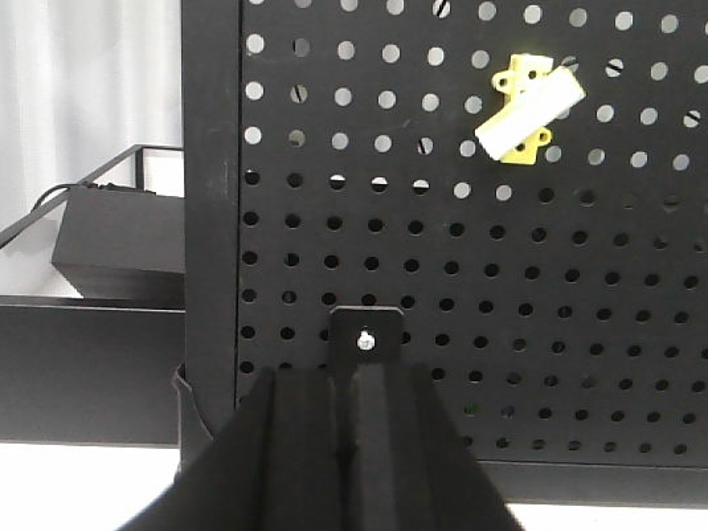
(1) how far away is the spot at pixel [290, 94] from the camera in this shot
Give it in m. Just the number.
Solution: 0.229
(2) Tell me whether the spot at pixel [49, 37] is closer to the camera than the spot at pixel [254, 109].
Solution: No.
(3) does the spot at pixel [491, 433] sit closer to the lens than the spot at pixel [125, 37] does
Solution: Yes.
(4) Distance of the spot at pixel [70, 485] from the lens? Give it in m. Just the number.
Solution: 0.291
(5) In three-dimensional space, how far apart are the spot at pixel [290, 94] and the spot at pixel [70, 485]? Give it in m. Just the number.
Solution: 0.198
